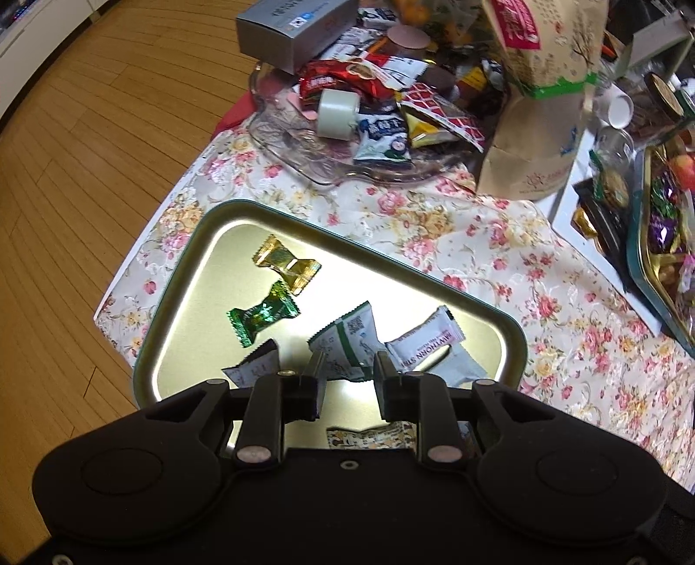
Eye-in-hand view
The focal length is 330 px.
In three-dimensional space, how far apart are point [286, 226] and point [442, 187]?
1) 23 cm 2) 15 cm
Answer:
2)
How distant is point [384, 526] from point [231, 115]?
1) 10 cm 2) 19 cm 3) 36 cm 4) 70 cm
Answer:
3)
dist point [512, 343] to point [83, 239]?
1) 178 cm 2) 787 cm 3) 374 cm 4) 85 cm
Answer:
4)
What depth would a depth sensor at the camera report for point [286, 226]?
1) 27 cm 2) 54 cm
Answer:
1)
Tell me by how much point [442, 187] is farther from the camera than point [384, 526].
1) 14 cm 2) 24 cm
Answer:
2)
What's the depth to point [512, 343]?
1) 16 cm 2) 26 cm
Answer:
2)
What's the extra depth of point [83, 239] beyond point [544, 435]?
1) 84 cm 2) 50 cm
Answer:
2)
